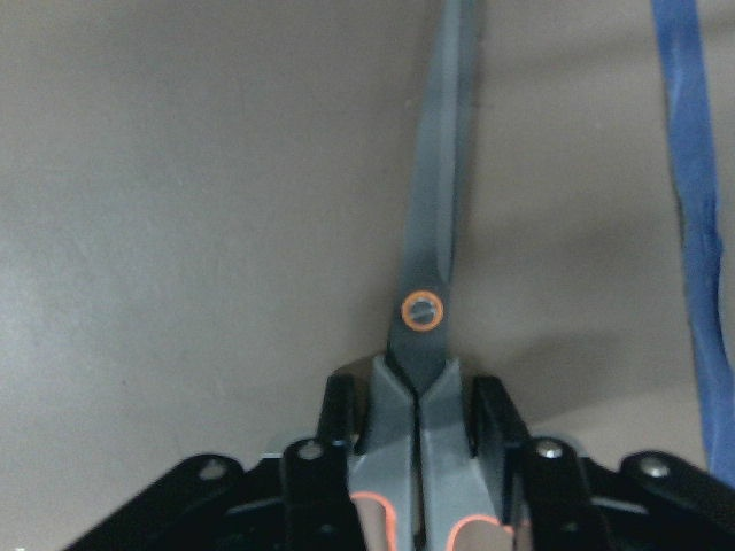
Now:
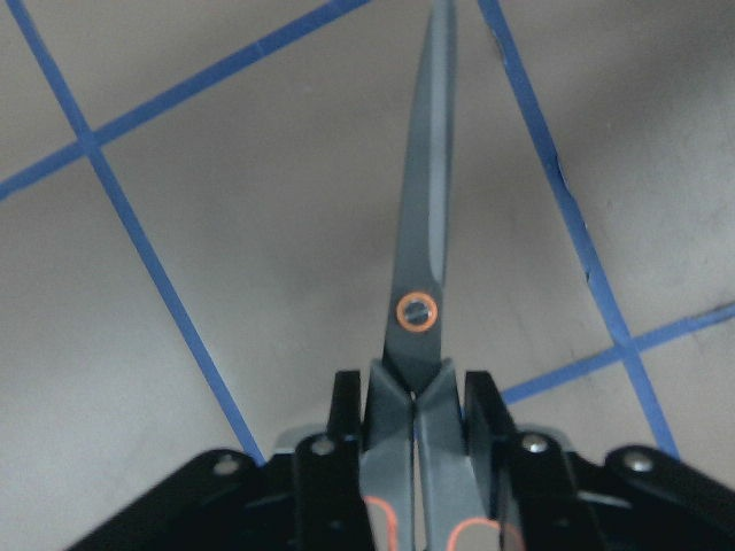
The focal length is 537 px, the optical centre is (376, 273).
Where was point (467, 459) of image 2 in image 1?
moved
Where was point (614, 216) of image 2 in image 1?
out of view
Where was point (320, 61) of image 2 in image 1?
out of view
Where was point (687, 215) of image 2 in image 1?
out of view
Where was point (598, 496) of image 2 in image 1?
on the gripper
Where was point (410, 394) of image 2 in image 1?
moved
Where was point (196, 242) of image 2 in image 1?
out of view
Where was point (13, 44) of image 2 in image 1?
out of view
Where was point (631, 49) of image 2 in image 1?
out of view
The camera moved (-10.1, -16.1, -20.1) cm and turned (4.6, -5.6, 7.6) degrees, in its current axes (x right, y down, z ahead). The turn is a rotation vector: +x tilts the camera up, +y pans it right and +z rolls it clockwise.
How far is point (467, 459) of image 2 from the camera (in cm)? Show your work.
Match in image 1: it moved, so can't triangulate
Estimated depth ≈ 13.5 cm
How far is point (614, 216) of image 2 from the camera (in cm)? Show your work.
Match in image 1: out of view, so can't triangulate
Estimated depth ≈ 30.0 cm
